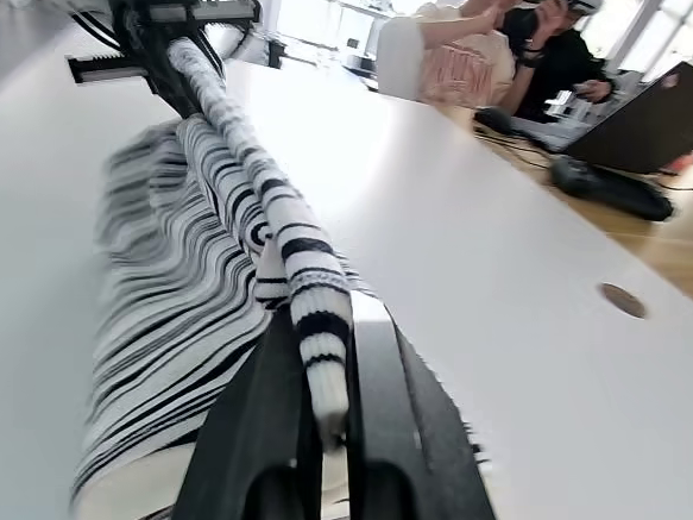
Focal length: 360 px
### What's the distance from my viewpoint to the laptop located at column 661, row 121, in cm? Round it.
73 centimetres

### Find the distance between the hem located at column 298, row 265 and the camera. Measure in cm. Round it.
8 centimetres

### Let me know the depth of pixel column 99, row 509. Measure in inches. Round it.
5 inches

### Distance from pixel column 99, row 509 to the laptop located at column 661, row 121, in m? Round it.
1.00 metres

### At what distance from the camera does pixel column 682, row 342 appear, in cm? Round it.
31 centimetres

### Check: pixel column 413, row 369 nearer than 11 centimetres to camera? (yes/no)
yes

